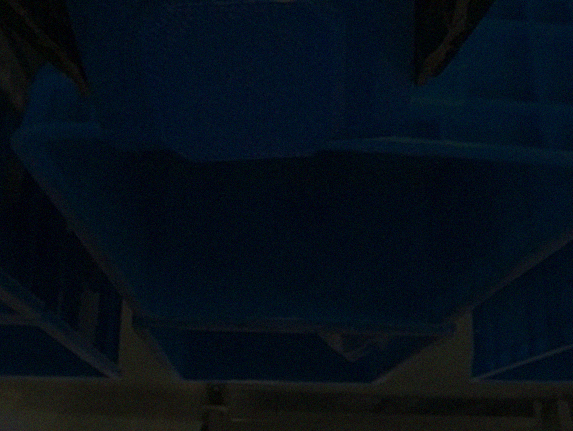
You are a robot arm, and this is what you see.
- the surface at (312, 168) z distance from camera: 73.9 centimetres
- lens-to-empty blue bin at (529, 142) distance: 33.0 centimetres
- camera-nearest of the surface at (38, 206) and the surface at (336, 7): the surface at (336, 7)
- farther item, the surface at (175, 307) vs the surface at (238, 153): the surface at (175, 307)
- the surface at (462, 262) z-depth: 63.8 centimetres
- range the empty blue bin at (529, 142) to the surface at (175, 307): 46.9 centimetres
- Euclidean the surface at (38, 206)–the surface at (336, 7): 69.3 centimetres
